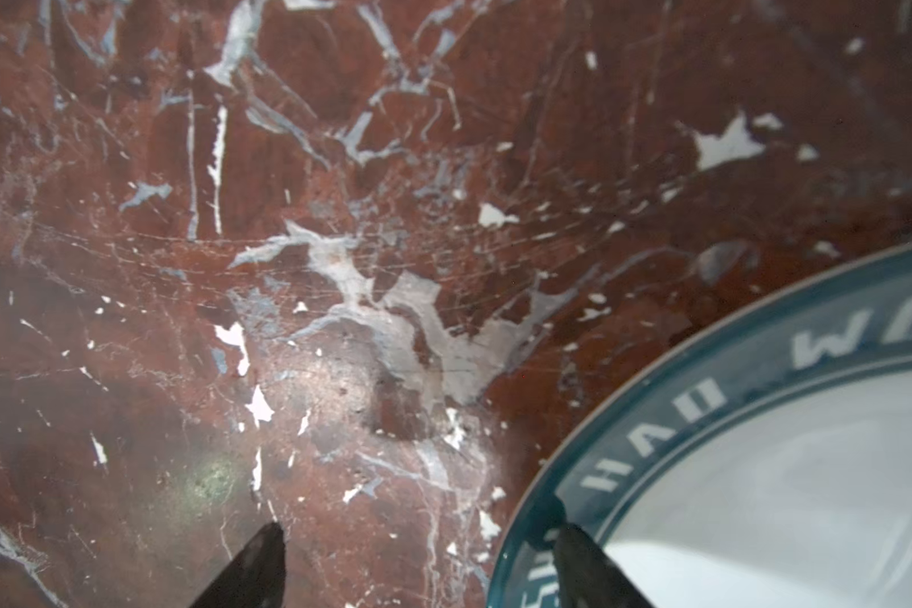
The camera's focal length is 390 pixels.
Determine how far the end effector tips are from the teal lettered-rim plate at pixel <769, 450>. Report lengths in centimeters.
8.3 centimeters from the fingertips.

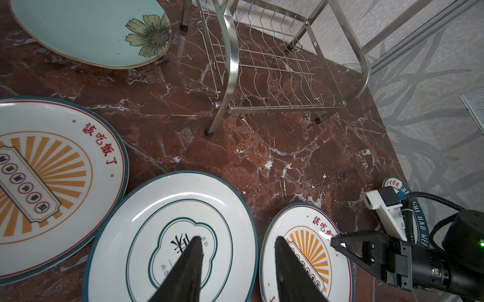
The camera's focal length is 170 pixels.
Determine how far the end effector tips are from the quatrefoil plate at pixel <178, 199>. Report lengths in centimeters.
17.4 centimeters from the fingertips.

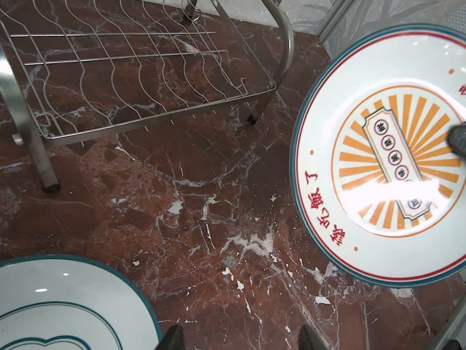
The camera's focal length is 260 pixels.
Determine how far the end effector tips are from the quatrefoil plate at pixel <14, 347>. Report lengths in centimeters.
23.1 centimeters from the fingertips.

